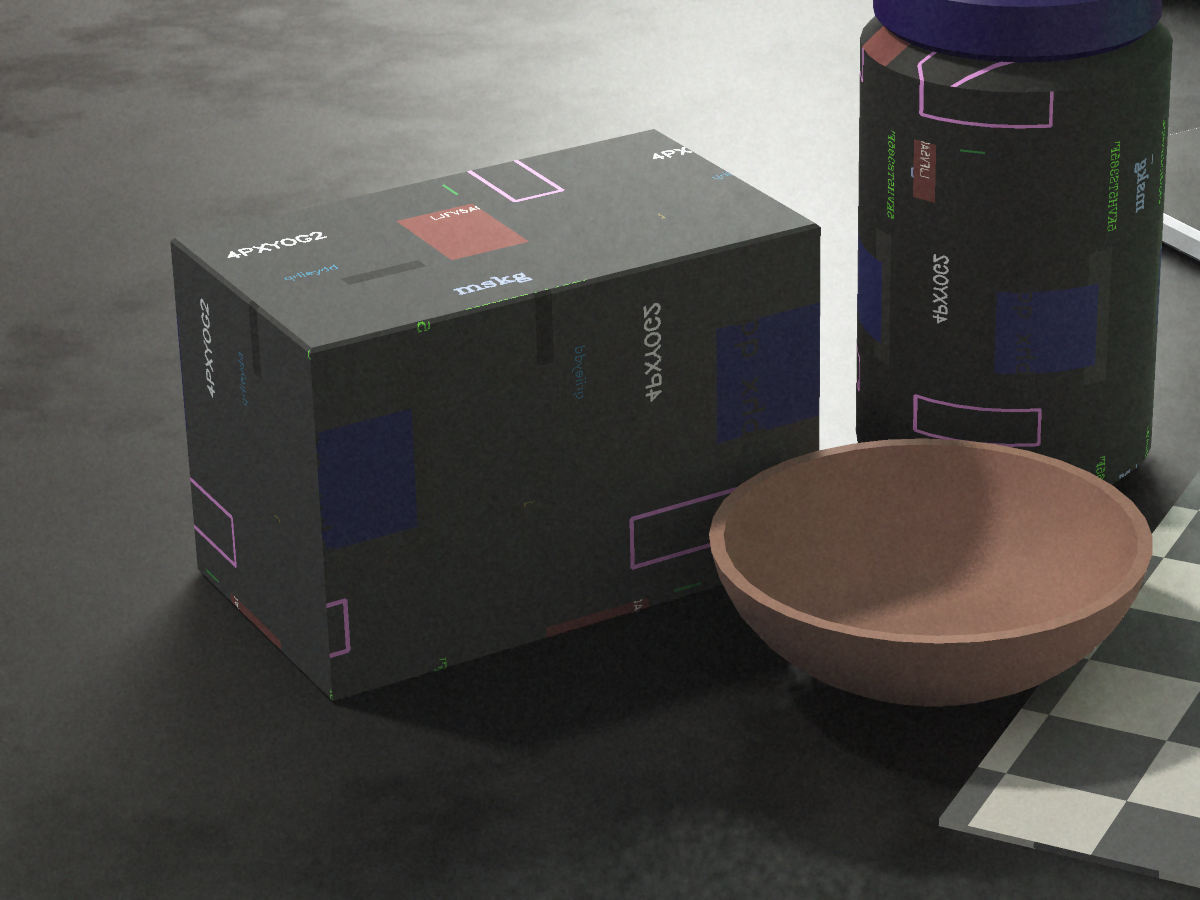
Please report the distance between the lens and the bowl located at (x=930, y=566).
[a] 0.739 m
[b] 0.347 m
a
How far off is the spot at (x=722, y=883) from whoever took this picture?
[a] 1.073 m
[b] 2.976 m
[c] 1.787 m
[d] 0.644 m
d
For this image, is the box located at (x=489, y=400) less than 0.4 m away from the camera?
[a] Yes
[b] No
b
